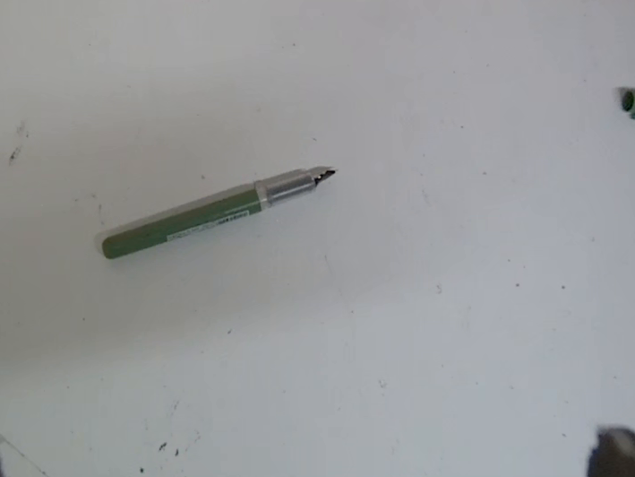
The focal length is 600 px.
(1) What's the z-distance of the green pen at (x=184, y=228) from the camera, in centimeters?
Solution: It's roughly 30.1 centimeters from the lens.
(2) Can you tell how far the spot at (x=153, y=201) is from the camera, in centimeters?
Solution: 31.0 centimeters.
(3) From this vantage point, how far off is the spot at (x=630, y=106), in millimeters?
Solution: Depth: 361 millimeters.
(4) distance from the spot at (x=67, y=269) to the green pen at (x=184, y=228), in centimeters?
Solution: roughly 5.8 centimeters
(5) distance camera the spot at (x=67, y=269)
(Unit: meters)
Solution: 0.294 meters, roughly.
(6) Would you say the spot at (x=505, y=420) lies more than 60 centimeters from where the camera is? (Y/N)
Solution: N.
